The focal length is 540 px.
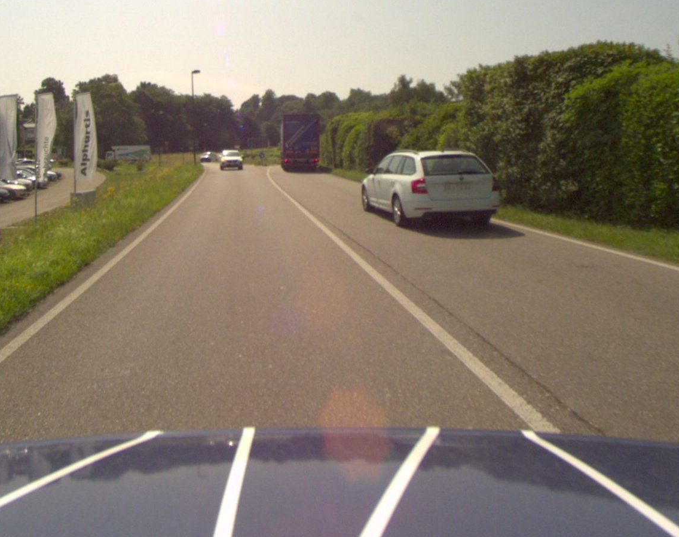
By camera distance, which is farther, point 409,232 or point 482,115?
point 482,115

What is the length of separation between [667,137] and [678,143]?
198 mm

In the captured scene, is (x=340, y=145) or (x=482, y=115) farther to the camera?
(x=340, y=145)

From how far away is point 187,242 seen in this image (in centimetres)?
996

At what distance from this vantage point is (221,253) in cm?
896

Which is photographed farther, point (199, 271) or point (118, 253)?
point (118, 253)

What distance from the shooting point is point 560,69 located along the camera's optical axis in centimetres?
1126

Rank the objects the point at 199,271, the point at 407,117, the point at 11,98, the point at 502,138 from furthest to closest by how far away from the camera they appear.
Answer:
the point at 407,117
the point at 11,98
the point at 502,138
the point at 199,271

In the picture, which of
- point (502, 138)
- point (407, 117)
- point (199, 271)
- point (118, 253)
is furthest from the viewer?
point (407, 117)

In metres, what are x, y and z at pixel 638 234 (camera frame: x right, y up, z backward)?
(4.78, 0.65, -9.98)

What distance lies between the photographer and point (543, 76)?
11530 millimetres

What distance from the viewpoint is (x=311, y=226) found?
11.7 meters

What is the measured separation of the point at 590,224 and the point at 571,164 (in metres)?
1.16

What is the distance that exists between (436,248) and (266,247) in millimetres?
2821

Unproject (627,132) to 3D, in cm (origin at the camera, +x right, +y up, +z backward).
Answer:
(471, 233, -979)

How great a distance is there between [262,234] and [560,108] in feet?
20.8

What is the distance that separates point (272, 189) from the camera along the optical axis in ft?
70.6

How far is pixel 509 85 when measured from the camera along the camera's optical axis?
12.4 meters

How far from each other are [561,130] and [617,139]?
128 centimetres

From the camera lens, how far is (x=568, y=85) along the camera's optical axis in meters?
11.0

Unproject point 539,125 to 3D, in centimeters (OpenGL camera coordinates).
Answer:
(403, 298, -1177)

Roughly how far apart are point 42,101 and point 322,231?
1557cm

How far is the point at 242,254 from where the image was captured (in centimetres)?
884
